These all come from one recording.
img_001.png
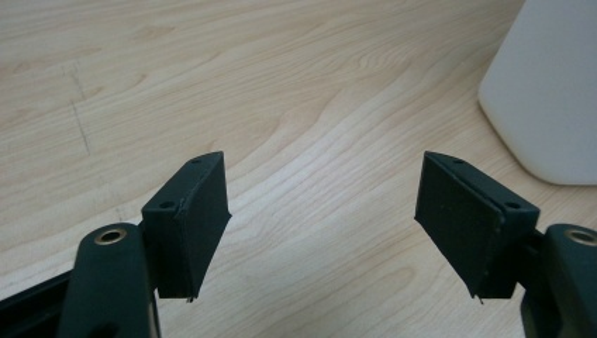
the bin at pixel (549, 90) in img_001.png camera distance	0.18 metres.
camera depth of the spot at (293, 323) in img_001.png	0.14 metres.
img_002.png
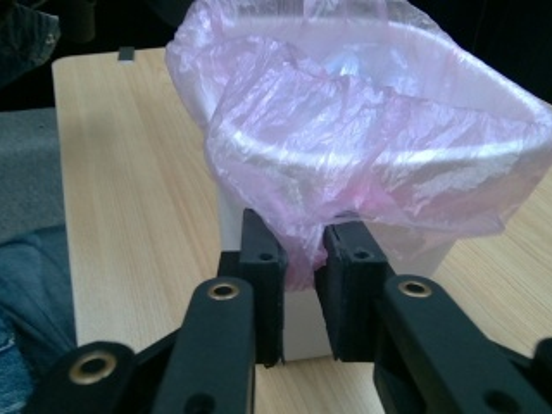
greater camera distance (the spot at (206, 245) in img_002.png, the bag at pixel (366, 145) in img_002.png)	The spot at (206, 245) in img_002.png.
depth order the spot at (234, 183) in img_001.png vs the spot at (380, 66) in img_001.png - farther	The spot at (380, 66) in img_001.png.
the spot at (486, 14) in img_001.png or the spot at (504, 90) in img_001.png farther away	The spot at (486, 14) in img_001.png.
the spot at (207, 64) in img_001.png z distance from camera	0.26 metres.
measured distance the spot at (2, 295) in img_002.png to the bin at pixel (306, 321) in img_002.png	0.26 metres.
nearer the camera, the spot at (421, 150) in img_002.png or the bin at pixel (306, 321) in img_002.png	The spot at (421, 150) in img_002.png.
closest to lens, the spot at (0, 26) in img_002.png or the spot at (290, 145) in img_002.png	The spot at (290, 145) in img_002.png.
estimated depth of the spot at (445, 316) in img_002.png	0.06 metres.
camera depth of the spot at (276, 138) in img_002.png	0.09 metres.
